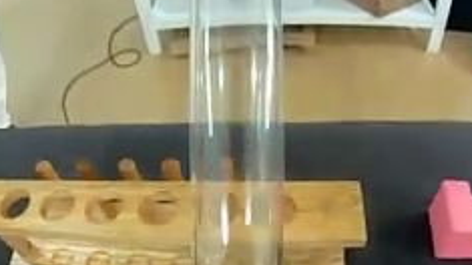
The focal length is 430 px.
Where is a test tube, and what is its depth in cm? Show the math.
Position in the image: (240, 147)
Edge pixels: (193, 199), (280, 199)
Apparent size = 280 - 193 = 87 px
Real size ≈ 1.9 cm
Depth = focal length × real size / apparent size = 430 × 1.9 / 87 = 9.4 cm
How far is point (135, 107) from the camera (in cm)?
152.5
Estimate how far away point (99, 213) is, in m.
0.22
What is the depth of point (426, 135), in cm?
34.2
